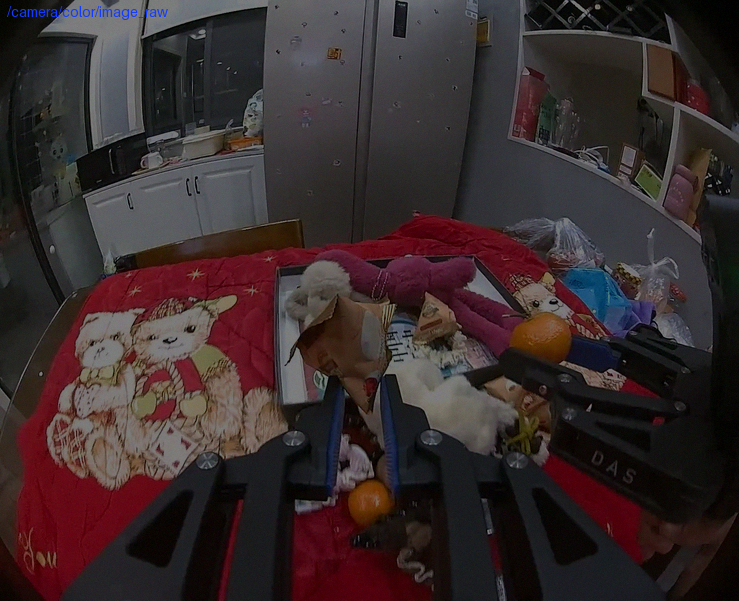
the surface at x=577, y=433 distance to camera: 2.8 inches
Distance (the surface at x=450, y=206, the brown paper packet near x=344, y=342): 55.1 inches
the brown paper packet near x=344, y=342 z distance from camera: 4.3 inches
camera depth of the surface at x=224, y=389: 10.5 inches
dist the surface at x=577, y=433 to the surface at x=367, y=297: 11.2 inches
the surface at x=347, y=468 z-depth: 7.7 inches
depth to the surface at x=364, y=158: 43.3 inches
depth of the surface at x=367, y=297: 13.5 inches
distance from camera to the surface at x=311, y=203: 47.0 inches
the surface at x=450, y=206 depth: 52.0 inches
